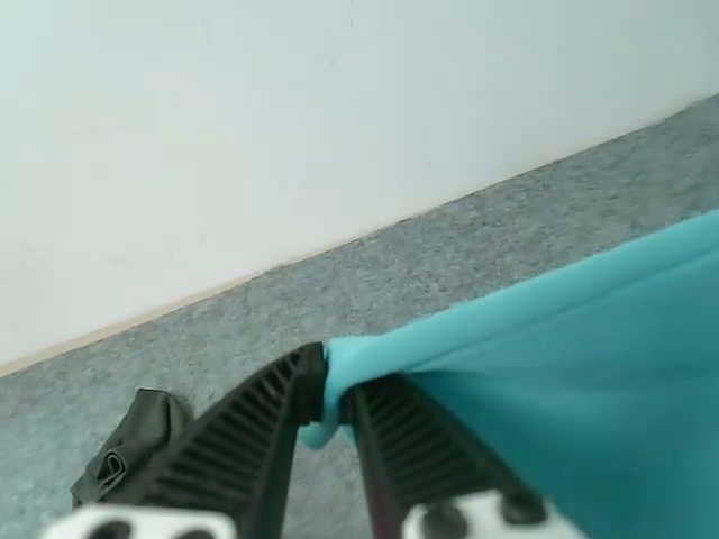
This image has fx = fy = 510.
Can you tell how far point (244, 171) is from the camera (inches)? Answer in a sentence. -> The depth of point (244, 171) is 17.2 in.
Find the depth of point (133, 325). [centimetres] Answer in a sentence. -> Point (133, 325) sits 51.4 cm from the camera.
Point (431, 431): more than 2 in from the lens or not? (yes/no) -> Yes
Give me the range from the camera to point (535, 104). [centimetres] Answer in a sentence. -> The z-distance from the camera to point (535, 104) is 44.0 cm.
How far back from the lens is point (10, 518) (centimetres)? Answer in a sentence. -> Point (10, 518) lies at roughly 38.8 cm from the camera.
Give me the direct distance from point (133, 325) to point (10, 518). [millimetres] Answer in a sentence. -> Measured point to point, point (133, 325) and point (10, 518) are 190 mm apart.
